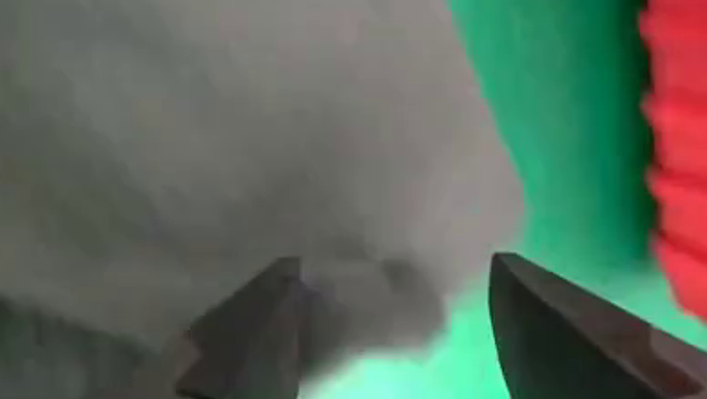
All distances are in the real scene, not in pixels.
Going straight from the spot at (x=602, y=262) to the spot at (x=521, y=11) covers 120 mm.
Going straight from the spot at (x=2, y=62) to the spot at (x=622, y=287) covers 260 mm.
Going straight from the spot at (x=597, y=131) to the spot at (x=624, y=256) covers 65 mm.
The picture puts the spot at (x=624, y=256) at a depth of 269 mm.
In camera coordinates, the spot at (x=2, y=62) has a depth of 135 mm.
